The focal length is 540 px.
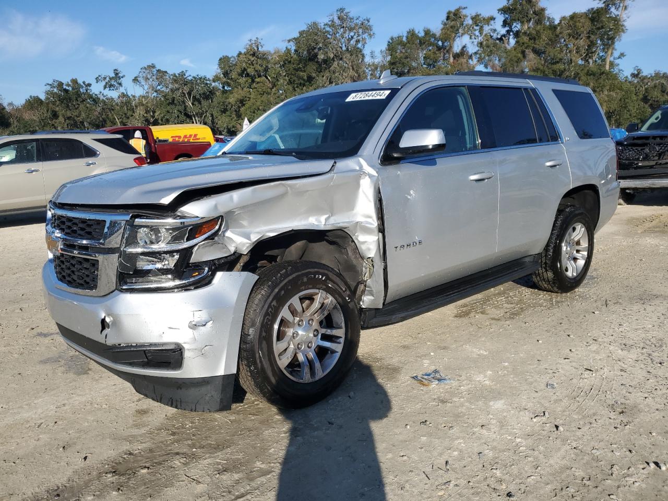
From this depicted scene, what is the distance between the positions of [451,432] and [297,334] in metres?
0.99

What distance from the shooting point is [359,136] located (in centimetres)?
363

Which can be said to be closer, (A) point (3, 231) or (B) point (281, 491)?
(B) point (281, 491)

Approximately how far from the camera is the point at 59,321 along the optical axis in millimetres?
3111

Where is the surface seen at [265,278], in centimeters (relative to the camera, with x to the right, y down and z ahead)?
(-37, 15, 294)

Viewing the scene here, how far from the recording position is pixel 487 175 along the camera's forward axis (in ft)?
13.4

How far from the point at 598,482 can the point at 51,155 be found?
11025 mm

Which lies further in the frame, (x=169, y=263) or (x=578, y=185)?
(x=578, y=185)

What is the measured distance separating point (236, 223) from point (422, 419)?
1517 millimetres

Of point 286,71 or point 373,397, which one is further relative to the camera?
point 286,71

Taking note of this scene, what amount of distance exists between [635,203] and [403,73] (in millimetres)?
41408

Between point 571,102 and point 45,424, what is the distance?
16.8ft

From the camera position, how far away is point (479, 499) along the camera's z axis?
7.90 ft

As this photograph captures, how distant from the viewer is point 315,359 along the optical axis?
10.6 ft

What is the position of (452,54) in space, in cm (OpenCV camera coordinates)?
(1141, -1897, 5256)

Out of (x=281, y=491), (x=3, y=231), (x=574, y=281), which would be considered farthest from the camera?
(x=3, y=231)

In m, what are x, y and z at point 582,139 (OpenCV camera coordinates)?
(2.37, -1.06, 5.18)

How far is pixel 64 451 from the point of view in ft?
9.52

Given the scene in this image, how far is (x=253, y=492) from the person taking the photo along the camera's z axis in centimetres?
250

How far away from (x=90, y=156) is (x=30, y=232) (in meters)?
1.97

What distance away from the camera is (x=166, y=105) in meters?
57.2

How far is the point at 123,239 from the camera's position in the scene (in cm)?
270

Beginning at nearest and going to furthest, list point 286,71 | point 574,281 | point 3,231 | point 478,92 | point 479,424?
point 479,424, point 478,92, point 574,281, point 3,231, point 286,71
